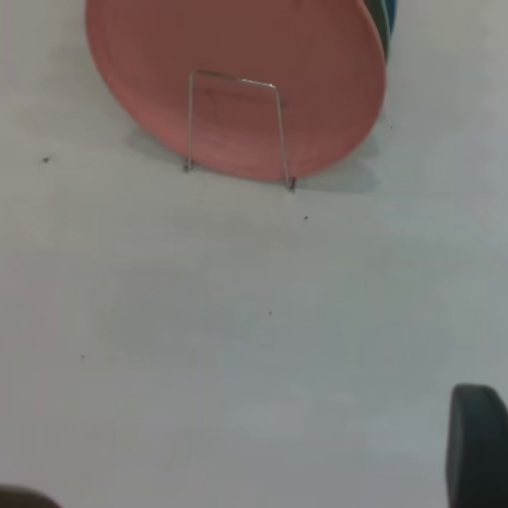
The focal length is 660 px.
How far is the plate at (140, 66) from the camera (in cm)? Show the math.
Real span: about 19.9 cm
Opposite edges: (113, 94), (384, 94)
Span in the image = 384 - 113 = 271 px
Distance = focal length * real span / span in the image = 660 * 19.9 / 271 = 48.5 cm
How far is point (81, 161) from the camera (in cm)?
52.6
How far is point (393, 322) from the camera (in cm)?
47.9
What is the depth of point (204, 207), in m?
0.515
